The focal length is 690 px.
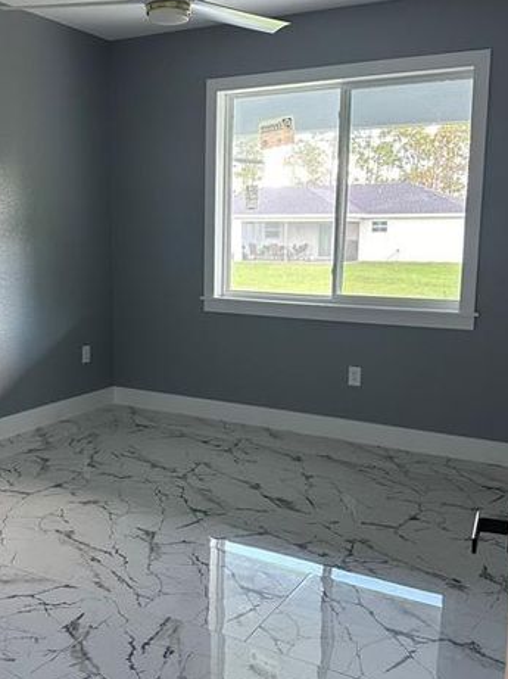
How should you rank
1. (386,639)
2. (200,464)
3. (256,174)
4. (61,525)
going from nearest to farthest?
(386,639) < (61,525) < (200,464) < (256,174)

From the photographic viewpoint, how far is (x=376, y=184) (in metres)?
4.22

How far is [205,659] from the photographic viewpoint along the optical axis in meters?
2.09

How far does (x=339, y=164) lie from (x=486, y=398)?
1.64 meters

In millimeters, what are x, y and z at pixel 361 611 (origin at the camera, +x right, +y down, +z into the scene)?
(371, 947, 2418)

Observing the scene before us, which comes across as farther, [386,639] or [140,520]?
[140,520]

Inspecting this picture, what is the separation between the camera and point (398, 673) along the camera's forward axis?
2.07 m

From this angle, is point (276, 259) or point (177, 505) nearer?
point (177, 505)

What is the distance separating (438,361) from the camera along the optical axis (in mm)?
4129

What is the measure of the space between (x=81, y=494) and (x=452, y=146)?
2794mm

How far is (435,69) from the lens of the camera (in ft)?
12.9

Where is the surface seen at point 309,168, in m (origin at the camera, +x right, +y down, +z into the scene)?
(0.35, -1.09, 4.42)

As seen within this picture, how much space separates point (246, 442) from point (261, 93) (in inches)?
88.6

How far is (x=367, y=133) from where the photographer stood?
4.21 metres

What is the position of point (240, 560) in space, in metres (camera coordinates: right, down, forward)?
(-0.06, 0.89, 2.77)

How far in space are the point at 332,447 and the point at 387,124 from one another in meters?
1.96

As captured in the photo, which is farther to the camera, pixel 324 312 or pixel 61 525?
pixel 324 312

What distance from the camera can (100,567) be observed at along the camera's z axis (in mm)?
2633

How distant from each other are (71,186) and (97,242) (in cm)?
46

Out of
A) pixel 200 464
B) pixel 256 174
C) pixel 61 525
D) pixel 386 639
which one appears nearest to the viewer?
pixel 386 639

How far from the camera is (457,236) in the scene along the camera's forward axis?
13.3ft

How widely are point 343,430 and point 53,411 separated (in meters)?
1.94

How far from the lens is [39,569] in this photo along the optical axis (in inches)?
103
